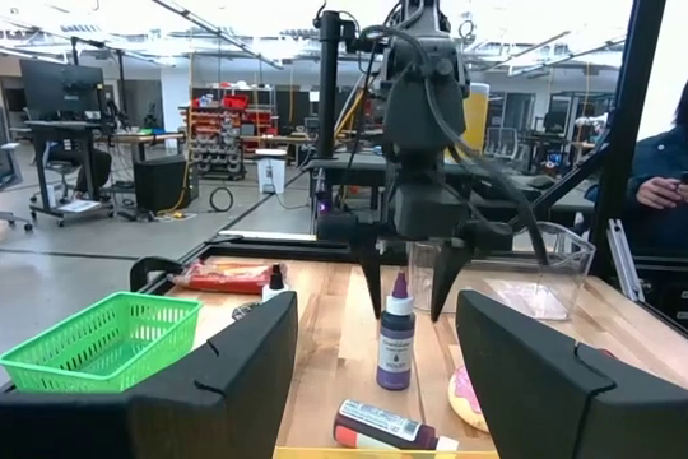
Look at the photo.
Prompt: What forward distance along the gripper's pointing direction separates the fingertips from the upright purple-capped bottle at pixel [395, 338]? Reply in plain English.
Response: The fingertips would come level with the upright purple-capped bottle at pixel [395, 338] after a forward move of 9.6 in.

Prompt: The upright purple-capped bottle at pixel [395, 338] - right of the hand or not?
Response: Yes.

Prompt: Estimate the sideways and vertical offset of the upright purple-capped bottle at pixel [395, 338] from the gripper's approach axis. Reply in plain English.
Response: The in-plane displacement from the gripper axis to the upright purple-capped bottle at pixel [395, 338] amounts to 1.6 in right and 6.9 in down.

